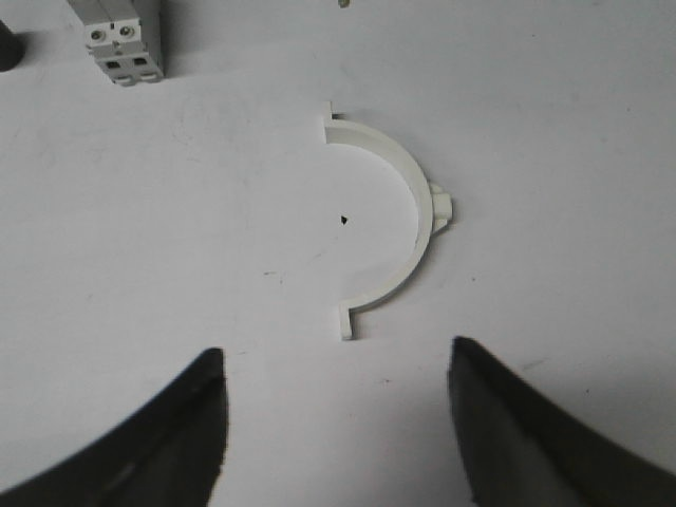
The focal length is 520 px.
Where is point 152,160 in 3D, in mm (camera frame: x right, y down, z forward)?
(-120, -54, 344)

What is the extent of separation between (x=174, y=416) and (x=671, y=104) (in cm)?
38.3

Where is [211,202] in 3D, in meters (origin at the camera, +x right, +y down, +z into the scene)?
(-0.079, -0.025, 0.334)

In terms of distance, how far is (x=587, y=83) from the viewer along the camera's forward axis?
13.97 inches

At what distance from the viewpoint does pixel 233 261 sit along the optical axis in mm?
321

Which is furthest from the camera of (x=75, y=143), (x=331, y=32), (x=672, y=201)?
(x=331, y=32)

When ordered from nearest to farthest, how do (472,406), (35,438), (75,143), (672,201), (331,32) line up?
(472,406)
(35,438)
(672,201)
(75,143)
(331,32)

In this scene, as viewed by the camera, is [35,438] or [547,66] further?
[547,66]

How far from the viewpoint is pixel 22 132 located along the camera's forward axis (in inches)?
13.88

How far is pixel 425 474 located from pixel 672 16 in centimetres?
35.5

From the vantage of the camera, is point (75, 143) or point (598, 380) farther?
point (75, 143)

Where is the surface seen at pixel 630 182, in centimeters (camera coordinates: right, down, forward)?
(18.7, -3.7, 33.2)

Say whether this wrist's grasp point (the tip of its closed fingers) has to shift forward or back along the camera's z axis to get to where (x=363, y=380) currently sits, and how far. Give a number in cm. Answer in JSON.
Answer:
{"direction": "forward", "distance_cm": 18.1}

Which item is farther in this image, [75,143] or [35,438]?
[75,143]

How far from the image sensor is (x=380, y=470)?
0.929 ft

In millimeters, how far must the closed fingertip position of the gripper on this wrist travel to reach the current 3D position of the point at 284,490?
196

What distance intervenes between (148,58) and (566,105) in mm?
277

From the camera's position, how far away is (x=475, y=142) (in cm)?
34.3

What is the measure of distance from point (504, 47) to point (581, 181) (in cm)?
10.9

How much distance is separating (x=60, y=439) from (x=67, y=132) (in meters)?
0.195

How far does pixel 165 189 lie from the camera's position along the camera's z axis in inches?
13.29

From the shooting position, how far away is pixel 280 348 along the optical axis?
0.304 meters

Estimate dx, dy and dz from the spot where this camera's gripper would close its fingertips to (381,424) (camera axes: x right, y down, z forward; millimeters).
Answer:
(23, 70, 174)

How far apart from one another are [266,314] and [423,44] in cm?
21.6

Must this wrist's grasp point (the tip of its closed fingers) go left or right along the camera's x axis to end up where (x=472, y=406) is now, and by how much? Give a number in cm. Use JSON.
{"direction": "right", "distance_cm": 1.9}

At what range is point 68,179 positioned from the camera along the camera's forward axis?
0.341 meters

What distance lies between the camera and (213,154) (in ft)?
1.130
